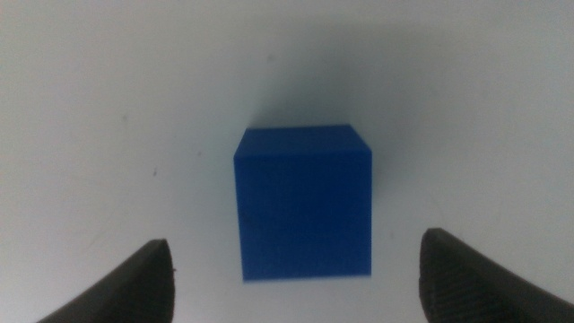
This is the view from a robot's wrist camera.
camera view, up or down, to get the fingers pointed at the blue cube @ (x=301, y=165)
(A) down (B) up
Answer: B
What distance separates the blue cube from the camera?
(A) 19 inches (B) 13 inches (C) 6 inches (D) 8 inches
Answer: C
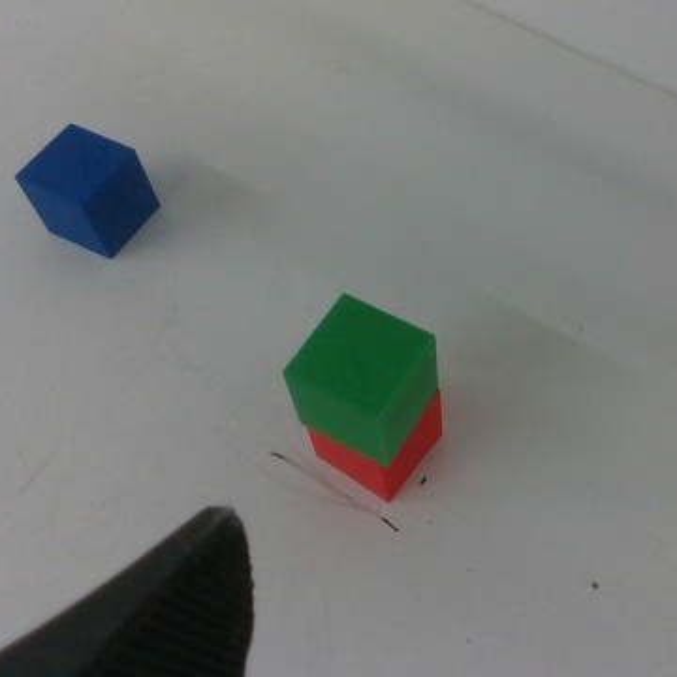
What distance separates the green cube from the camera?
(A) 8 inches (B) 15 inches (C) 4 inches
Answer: B
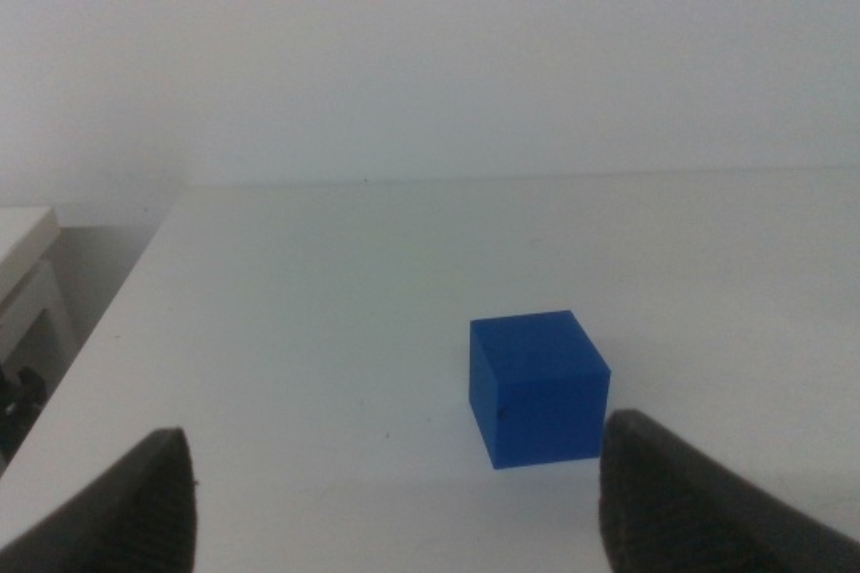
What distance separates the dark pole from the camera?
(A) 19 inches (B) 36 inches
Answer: A
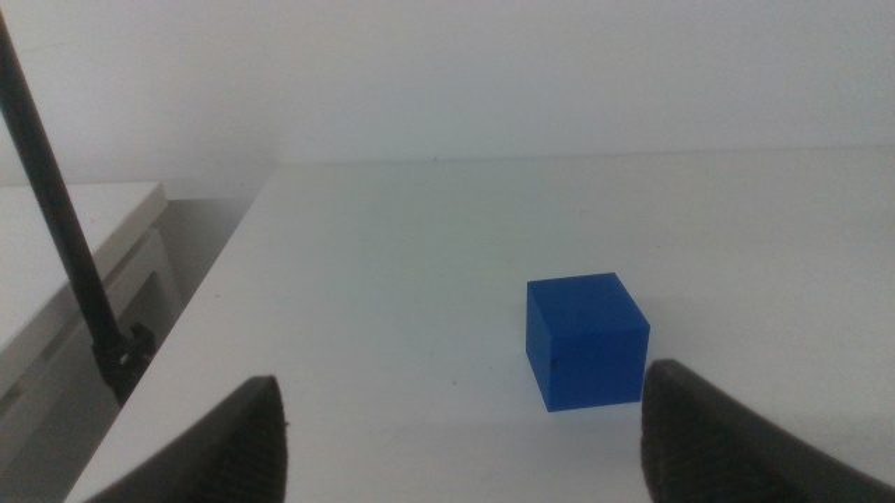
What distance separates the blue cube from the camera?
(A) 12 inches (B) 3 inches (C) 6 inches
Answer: A
